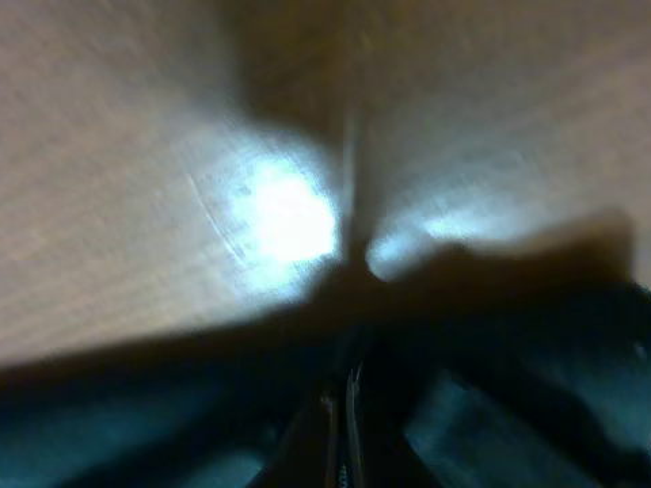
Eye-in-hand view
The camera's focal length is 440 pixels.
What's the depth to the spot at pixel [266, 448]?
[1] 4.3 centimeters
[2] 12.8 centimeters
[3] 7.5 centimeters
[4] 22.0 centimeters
2
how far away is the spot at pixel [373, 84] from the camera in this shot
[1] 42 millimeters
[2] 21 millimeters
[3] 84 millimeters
3
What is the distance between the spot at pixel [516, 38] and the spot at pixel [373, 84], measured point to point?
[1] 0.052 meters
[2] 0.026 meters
2
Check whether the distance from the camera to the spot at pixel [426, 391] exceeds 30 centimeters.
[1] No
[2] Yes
1
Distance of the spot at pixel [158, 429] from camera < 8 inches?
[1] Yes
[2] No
1
